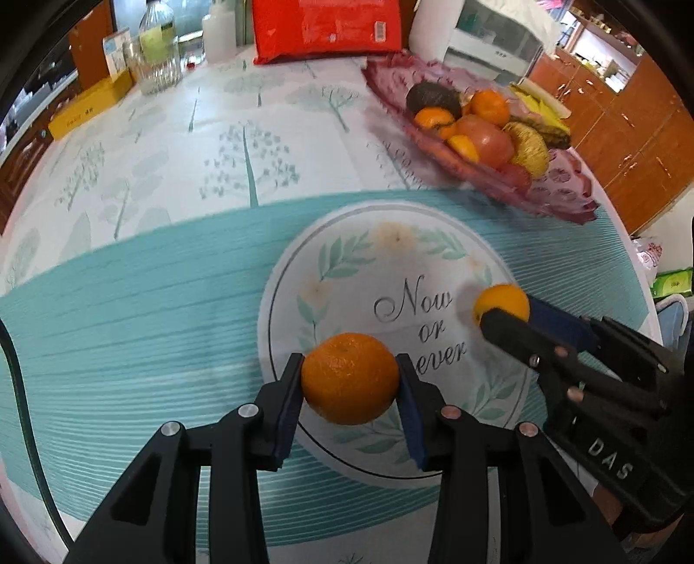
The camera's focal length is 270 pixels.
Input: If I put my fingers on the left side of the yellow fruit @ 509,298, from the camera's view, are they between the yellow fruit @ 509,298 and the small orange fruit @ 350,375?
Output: Yes.
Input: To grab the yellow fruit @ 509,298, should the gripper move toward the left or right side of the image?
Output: Right.
